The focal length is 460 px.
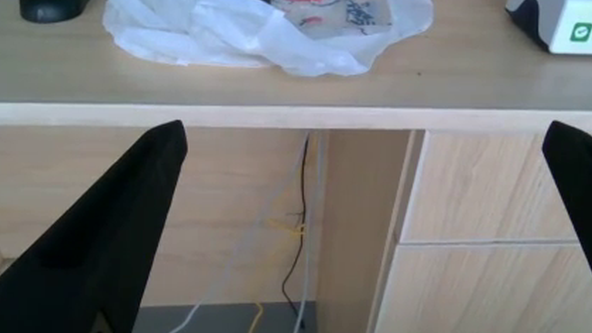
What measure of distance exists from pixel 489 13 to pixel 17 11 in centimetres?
47.8

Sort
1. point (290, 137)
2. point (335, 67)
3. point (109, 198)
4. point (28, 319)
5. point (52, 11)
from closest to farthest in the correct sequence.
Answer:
point (28, 319)
point (109, 198)
point (335, 67)
point (52, 11)
point (290, 137)

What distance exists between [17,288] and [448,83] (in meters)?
0.346

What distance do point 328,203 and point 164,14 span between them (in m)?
0.568

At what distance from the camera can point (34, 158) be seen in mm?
976

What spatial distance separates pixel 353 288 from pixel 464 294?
0.183 meters

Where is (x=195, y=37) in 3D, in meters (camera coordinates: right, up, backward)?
(-0.073, 0.096, -0.351)

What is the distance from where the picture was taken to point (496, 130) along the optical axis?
346 mm

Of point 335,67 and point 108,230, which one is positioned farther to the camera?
point 335,67

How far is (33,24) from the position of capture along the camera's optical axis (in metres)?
0.435

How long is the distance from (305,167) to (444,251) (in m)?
0.530

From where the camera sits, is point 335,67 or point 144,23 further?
point 144,23

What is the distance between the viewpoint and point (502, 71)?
38.9 cm

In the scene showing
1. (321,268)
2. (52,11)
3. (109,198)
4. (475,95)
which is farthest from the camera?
(321,268)

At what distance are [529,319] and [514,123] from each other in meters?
0.298

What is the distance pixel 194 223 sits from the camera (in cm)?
108.3

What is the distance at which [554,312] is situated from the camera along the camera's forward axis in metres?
0.519

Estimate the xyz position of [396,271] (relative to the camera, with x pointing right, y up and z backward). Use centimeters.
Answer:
(10.1, -10.5, -46.1)

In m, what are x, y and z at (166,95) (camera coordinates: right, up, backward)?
(-0.092, 0.051, -0.342)

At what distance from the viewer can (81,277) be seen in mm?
81

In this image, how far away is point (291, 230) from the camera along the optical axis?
1082mm

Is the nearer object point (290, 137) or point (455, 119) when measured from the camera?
point (455, 119)

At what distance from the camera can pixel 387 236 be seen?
0.446m
